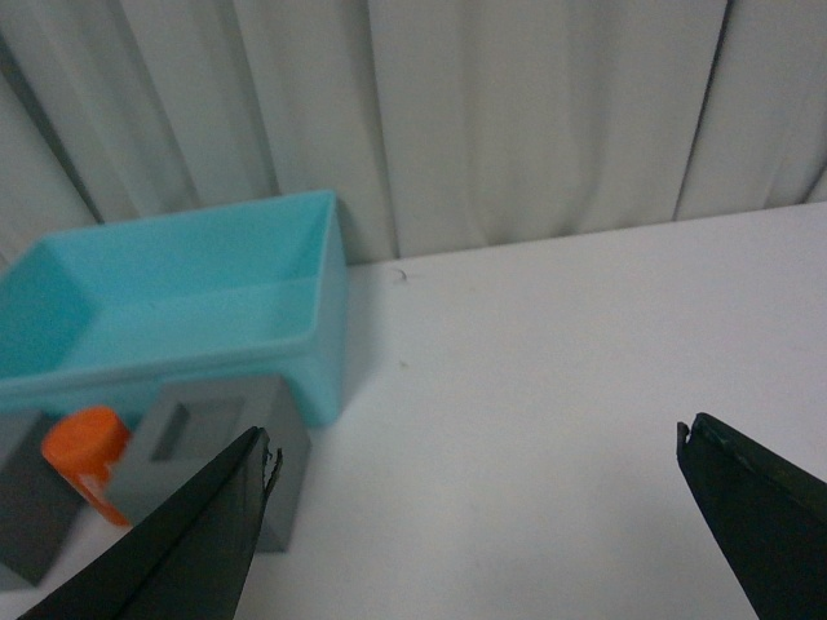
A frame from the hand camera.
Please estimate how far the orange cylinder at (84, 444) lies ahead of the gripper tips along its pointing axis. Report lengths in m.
~0.168m
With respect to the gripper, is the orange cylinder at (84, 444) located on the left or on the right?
left
